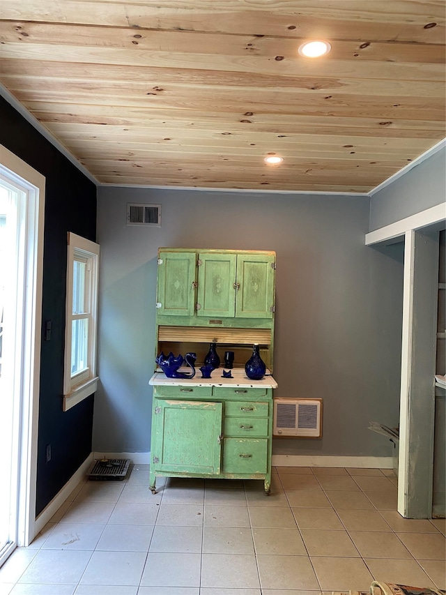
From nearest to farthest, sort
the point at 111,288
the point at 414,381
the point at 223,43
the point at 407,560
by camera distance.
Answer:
the point at 223,43
the point at 407,560
the point at 414,381
the point at 111,288

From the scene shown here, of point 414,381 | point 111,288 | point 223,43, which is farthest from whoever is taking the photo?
point 111,288

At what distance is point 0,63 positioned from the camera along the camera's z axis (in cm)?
181

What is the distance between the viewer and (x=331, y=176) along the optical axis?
3363 millimetres

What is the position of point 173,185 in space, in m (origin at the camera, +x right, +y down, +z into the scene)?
(-0.46, -1.03, 3.76)

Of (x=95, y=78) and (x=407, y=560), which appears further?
(x=407, y=560)

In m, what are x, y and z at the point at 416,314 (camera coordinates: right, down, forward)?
(1.42, 0.13, 2.99)

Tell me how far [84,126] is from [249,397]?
2243 mm

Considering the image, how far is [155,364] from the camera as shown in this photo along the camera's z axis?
3.71 meters

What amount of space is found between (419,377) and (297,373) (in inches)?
45.6

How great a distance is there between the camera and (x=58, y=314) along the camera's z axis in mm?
2941

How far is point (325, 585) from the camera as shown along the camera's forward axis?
7.32ft

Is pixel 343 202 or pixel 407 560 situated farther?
pixel 343 202

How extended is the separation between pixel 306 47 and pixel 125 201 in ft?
8.31

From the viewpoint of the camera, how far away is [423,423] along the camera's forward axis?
9.75 ft

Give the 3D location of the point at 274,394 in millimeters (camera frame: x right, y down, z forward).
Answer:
(485, 917, 3863)

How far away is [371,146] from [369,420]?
252cm

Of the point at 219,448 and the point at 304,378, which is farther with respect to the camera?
the point at 304,378

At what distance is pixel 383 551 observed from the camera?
2566 mm

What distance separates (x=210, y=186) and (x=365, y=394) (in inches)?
96.0

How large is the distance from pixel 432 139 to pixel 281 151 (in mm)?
932

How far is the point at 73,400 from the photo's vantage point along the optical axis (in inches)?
124

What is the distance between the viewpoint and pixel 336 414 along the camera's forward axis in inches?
153
